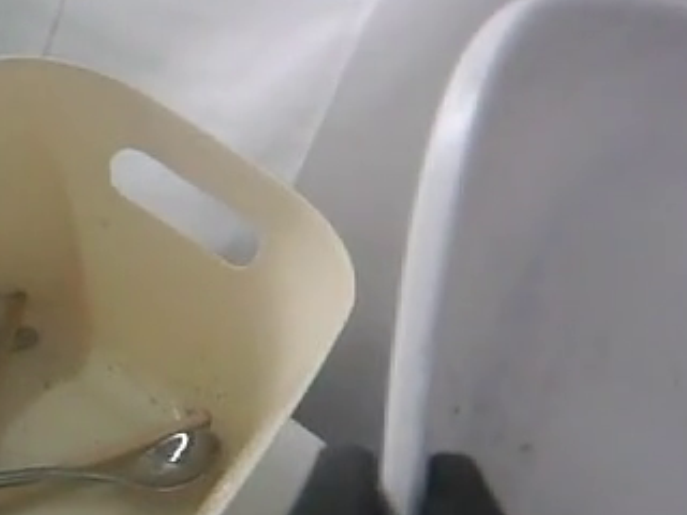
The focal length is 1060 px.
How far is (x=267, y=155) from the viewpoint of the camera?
55.6 cm

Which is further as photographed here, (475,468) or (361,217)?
(361,217)

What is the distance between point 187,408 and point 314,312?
0.356 ft

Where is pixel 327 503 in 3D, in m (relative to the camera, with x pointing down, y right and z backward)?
(0.024, -0.001, -0.102)

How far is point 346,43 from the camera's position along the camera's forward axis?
1.669ft

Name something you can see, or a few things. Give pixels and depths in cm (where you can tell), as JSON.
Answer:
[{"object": "large white squarish plate", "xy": [666, 312]}, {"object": "steel spoon", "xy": [162, 458], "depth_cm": 49.2}]

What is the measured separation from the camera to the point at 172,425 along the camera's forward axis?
0.504 metres

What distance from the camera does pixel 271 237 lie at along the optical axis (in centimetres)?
45.2

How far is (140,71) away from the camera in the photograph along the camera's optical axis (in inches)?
22.65

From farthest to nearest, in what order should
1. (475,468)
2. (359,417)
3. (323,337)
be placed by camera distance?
(359,417), (323,337), (475,468)

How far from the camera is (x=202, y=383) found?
50.4cm

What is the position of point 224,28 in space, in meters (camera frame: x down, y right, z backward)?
(-0.116, -0.060, -0.539)

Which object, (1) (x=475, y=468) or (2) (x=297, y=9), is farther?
(2) (x=297, y=9)

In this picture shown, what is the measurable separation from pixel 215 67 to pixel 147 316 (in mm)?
137

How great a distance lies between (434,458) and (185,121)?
0.354 meters

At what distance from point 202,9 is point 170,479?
232 millimetres

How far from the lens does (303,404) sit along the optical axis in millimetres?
619

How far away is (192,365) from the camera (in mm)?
503
